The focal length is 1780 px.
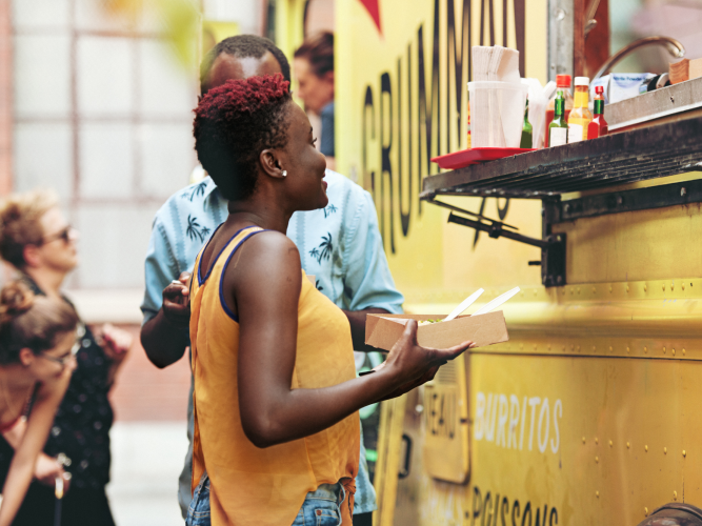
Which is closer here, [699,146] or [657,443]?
[699,146]

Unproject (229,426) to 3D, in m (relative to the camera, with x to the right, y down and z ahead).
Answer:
(-0.20, 0.27, 2.93)

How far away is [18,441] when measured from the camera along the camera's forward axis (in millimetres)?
9794

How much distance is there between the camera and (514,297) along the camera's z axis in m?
5.39

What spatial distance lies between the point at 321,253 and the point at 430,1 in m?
2.30

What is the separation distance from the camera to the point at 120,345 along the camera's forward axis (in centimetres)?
1053

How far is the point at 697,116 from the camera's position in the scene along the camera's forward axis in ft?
10.1

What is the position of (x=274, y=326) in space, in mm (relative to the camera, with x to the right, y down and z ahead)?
(-117, 97, 2711)

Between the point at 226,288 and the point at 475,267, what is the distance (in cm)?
308

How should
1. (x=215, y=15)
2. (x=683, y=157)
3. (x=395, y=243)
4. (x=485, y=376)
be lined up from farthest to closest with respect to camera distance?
1. (x=215, y=15)
2. (x=395, y=243)
3. (x=485, y=376)
4. (x=683, y=157)

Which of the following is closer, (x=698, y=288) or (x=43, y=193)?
(x=698, y=288)

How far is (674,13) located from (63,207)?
38.1 ft

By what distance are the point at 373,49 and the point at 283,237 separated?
495 cm

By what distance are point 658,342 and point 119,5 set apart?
49.4 feet

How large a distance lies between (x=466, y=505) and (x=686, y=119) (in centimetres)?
301

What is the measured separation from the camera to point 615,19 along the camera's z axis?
24.0ft

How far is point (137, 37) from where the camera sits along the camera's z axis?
18.7 meters

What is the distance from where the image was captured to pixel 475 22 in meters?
5.82

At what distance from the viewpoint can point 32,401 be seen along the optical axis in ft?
32.6

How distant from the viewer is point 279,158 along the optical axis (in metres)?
3.03

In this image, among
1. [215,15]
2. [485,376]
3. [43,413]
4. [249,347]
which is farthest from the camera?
[215,15]

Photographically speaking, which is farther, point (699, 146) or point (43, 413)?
point (43, 413)

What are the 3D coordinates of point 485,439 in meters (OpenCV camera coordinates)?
(0.43, 0.57, 5.71)
